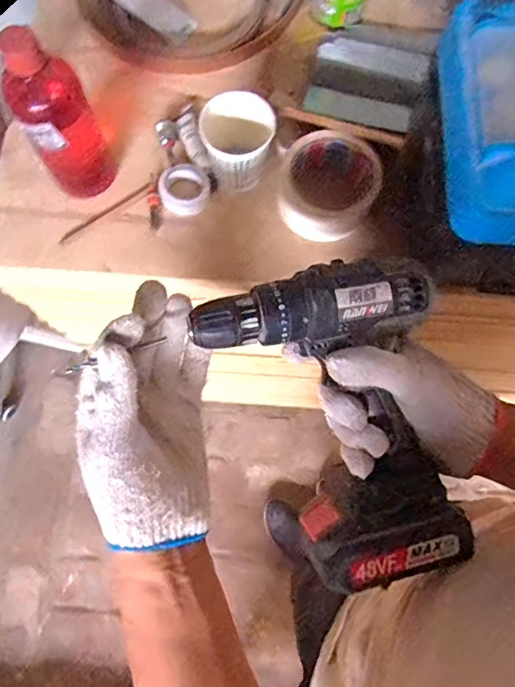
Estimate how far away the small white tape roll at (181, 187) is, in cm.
51.9
